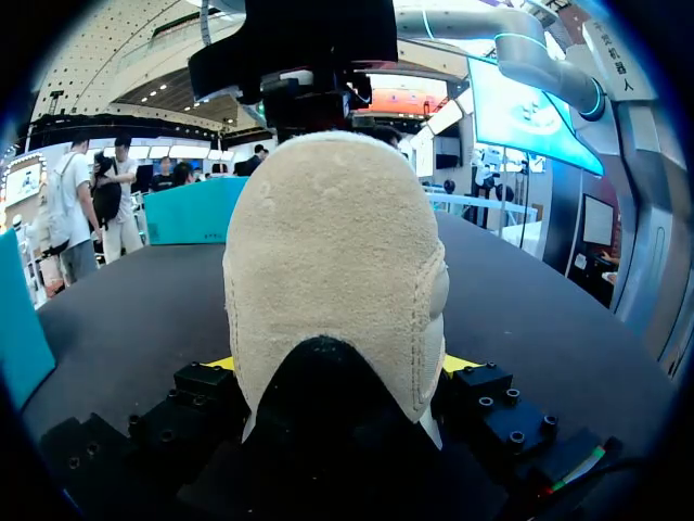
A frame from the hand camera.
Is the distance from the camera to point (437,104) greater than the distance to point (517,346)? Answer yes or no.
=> Yes
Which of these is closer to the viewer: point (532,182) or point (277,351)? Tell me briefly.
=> Looks like point (277,351).
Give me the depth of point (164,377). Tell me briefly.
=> That's 111 millimetres.
